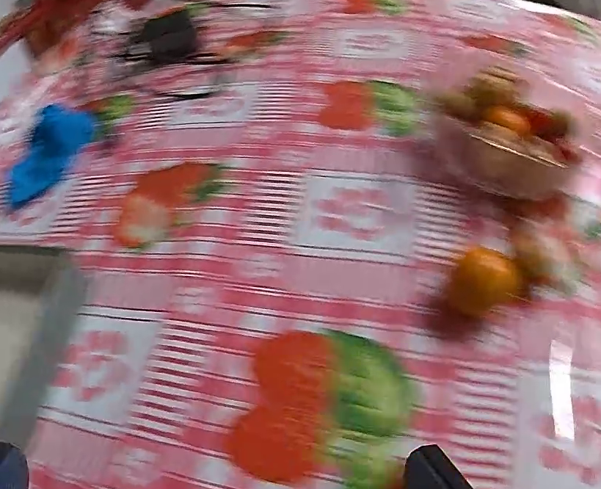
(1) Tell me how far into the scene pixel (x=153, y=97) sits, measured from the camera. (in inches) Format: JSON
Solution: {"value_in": 15.7}
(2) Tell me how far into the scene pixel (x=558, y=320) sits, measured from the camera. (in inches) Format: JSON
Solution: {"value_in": 8.2}
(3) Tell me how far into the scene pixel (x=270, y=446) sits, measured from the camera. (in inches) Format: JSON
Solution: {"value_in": 7.2}
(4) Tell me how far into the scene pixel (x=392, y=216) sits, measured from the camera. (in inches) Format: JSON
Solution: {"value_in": 10.4}
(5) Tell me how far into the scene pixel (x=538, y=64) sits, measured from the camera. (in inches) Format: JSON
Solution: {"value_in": 15.0}
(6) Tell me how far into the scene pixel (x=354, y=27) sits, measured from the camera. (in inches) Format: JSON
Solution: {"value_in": 17.7}
